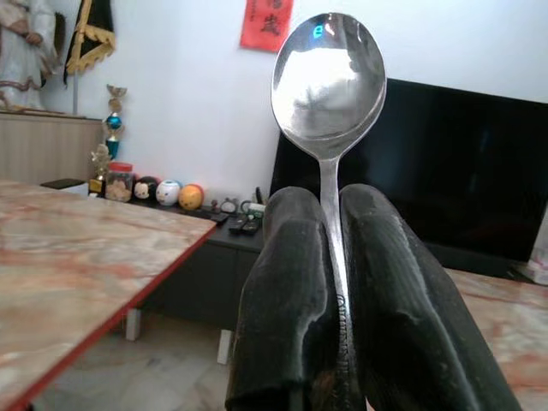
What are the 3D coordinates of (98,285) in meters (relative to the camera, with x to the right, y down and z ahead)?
(-0.237, 0.113, 0.465)

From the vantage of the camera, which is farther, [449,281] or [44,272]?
[44,272]

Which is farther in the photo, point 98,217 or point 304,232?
point 98,217

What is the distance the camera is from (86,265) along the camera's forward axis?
0.517m

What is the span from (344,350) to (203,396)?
128.8cm

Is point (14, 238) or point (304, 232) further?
point (14, 238)

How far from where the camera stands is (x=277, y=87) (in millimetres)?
123

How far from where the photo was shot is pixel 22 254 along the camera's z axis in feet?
1.698

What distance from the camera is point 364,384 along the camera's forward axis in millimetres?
66

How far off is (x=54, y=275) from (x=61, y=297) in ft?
0.209

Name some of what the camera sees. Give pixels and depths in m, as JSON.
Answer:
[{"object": "shiny metal spoon", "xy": [328, 78], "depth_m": 0.120}]

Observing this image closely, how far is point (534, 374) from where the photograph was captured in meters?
0.503

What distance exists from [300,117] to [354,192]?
0.044 meters

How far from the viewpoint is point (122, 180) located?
1.497 metres

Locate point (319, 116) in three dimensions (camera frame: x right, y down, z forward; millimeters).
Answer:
(16, -29, 119)

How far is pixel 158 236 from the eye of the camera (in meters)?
0.704

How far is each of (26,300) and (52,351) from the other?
4.57 inches

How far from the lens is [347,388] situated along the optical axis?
67mm
